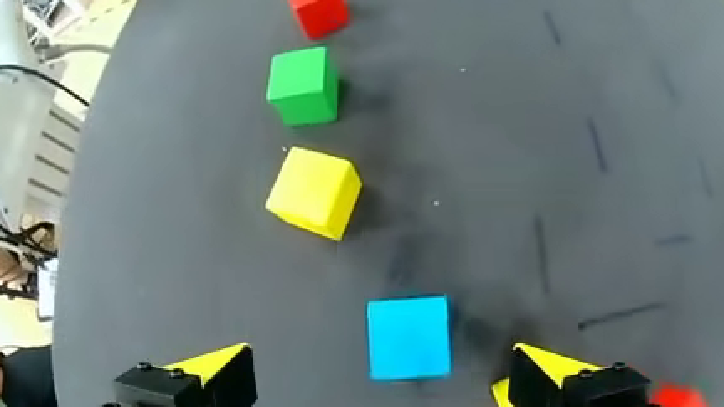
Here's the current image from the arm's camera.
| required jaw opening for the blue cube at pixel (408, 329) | 29 mm |
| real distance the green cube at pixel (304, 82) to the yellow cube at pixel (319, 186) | 57 mm |
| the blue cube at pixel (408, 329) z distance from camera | 126 mm |
